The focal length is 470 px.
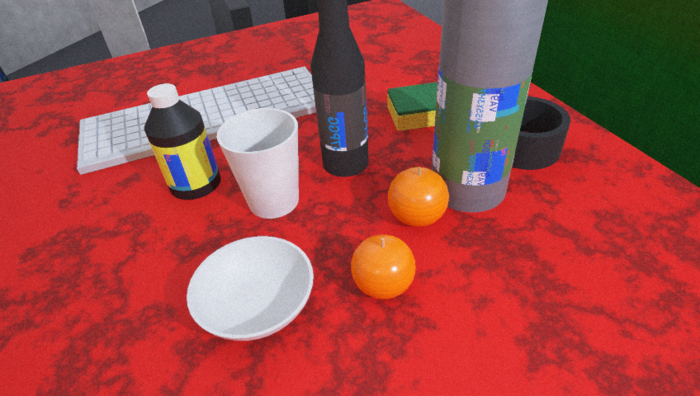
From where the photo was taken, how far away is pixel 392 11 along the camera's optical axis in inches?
38.73

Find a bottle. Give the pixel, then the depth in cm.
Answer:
[181,144], 51.9 cm

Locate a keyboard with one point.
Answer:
(214, 105)

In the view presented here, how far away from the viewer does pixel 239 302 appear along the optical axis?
44.7 cm

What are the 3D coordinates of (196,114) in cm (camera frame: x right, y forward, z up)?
(-17.5, 53.2, 9.6)

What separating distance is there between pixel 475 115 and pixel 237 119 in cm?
25.3

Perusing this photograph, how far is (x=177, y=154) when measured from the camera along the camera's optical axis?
1.721 feet

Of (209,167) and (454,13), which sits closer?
(454,13)

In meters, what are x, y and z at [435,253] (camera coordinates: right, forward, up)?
(0.088, 0.483, -0.058)

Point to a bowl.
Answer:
(250, 288)

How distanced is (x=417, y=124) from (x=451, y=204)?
164 mm

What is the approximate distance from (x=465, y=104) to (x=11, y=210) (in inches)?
21.75

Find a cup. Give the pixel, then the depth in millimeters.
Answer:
(267, 167), 477 millimeters

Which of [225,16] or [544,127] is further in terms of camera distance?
[225,16]

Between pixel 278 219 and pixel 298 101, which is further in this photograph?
pixel 298 101

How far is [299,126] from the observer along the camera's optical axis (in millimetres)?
676

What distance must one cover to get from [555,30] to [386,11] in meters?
0.337

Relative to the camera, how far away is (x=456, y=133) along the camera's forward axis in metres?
0.465

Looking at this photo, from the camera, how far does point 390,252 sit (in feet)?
1.366

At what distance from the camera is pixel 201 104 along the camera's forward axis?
707mm

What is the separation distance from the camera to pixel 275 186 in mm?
499
